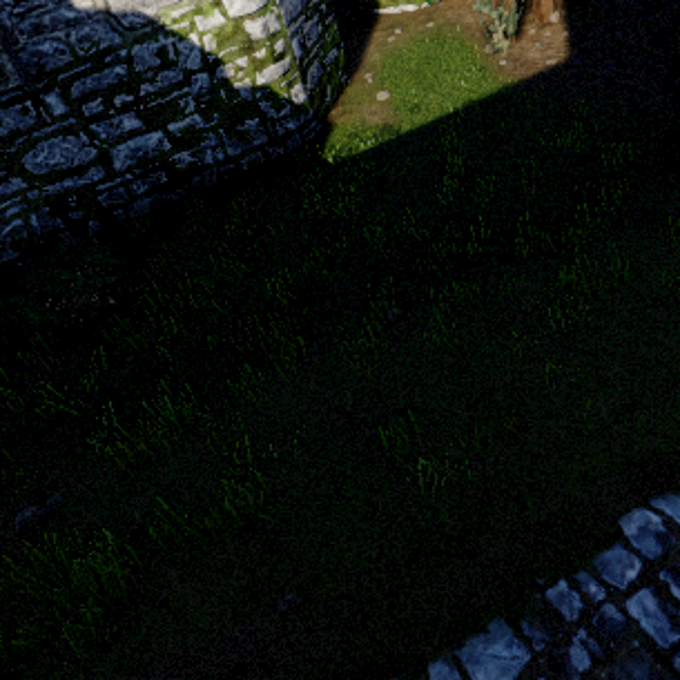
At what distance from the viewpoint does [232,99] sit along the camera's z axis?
1352cm

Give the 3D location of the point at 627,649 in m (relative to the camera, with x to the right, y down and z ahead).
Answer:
(1.85, 1.90, 4.92)

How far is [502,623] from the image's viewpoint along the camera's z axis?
5340 mm

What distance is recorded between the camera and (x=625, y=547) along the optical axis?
5.30 meters

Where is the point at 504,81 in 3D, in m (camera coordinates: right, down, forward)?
(3.67, -5.79, 14.85)

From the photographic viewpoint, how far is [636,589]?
5109 mm

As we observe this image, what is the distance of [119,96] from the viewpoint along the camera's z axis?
1264cm

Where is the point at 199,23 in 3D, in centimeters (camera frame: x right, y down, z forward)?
(-257, -581, 1230)

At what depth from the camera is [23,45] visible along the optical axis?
1147 centimetres

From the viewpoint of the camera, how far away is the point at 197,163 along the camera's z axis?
14.1 metres

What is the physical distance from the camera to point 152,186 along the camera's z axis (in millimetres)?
14079

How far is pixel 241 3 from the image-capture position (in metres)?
12.3
